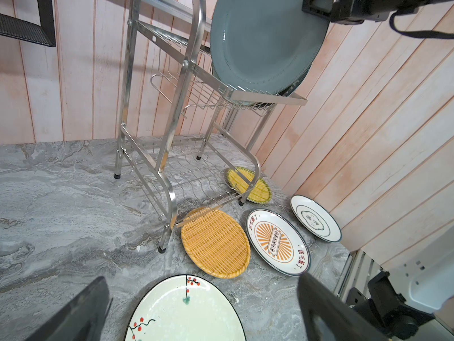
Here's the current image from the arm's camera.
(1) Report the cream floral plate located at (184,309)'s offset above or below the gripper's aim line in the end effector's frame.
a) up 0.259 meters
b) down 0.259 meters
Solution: b
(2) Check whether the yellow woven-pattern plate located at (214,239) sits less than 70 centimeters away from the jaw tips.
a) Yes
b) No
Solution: a
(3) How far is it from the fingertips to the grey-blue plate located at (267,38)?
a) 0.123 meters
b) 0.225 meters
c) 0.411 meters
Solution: c
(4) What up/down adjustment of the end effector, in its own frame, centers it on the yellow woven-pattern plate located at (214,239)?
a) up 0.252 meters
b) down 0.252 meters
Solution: b
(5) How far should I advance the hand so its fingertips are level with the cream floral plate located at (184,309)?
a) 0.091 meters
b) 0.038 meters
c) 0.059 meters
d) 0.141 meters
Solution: d
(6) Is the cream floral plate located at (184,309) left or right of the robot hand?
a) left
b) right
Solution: a
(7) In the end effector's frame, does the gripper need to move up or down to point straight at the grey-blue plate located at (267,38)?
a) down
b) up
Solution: b
